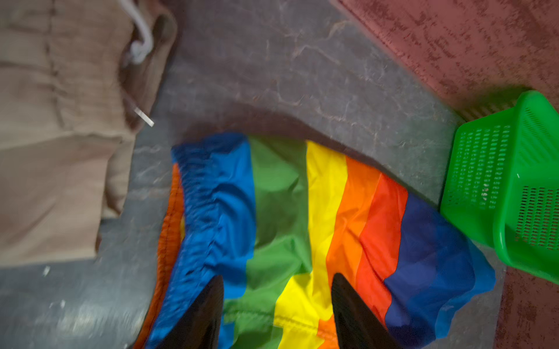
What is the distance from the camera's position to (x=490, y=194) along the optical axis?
30.6 cm

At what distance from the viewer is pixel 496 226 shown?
282 millimetres

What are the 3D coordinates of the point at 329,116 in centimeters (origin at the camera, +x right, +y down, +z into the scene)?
(7.2, -7.3, 27.1)

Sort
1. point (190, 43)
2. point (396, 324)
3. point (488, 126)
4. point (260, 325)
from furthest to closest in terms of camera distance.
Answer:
point (488, 126), point (396, 324), point (260, 325), point (190, 43)

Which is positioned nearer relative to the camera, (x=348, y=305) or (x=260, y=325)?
(x=348, y=305)

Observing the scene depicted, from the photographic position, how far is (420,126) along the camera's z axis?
0.35m

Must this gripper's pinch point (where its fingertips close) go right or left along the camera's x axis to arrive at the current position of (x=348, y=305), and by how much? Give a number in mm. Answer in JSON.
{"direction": "right", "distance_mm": 27}

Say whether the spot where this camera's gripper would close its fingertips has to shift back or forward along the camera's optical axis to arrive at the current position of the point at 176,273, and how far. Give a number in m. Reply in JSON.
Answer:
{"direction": "forward", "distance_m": 0.059}

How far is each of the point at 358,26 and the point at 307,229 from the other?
285 mm

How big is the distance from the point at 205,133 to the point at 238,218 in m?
0.09

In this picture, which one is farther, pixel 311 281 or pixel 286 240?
pixel 311 281

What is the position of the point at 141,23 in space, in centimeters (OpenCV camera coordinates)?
(-9.0, -9.3, 13.0)

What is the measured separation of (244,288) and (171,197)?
0.11 m

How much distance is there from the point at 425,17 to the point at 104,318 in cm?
49.5

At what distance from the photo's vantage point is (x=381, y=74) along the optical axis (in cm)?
30.9

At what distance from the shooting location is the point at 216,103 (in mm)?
209

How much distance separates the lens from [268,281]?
0.19 m

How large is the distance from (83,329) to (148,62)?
22.1cm

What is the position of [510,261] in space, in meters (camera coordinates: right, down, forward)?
(0.342, 0.121, 0.288)

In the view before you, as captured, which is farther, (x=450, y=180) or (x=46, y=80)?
(x=450, y=180)

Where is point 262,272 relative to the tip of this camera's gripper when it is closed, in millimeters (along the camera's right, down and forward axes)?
(-14, 40, 98)

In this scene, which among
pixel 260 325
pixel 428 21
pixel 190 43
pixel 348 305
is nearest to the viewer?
pixel 348 305

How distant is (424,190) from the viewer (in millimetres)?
364

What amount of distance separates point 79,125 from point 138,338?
18.2cm

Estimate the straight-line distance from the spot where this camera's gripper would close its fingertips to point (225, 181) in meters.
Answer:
0.10

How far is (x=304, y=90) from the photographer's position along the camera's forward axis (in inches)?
9.93

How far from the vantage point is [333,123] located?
0.897 feet
